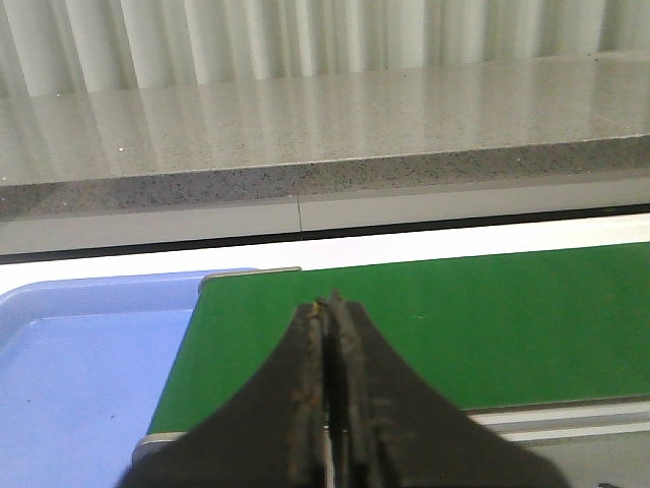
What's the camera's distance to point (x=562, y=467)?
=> 0.268 m
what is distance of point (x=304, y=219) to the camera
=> 0.573 m
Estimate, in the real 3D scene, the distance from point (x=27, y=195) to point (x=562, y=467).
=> 0.546 m
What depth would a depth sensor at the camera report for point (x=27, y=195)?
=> 0.540 m
